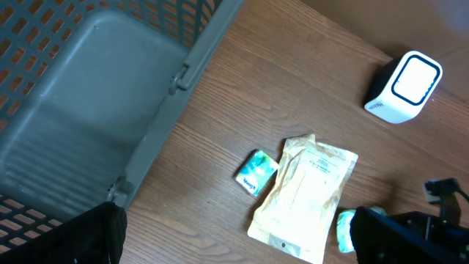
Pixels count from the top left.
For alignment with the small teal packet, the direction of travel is right.
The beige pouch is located 377 mm from the end effector's fingertips.
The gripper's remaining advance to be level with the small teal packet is 295 mm.
